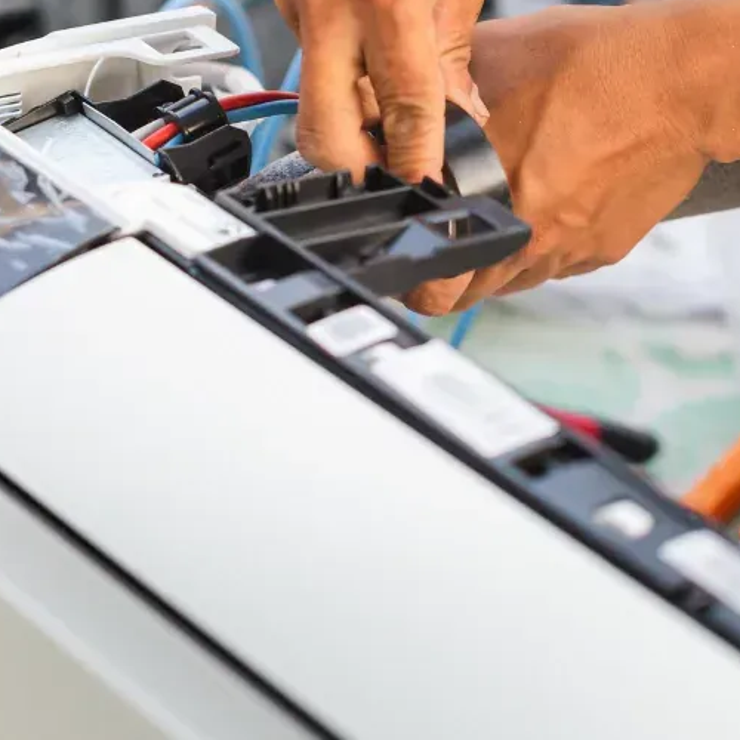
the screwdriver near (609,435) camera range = 65 in.
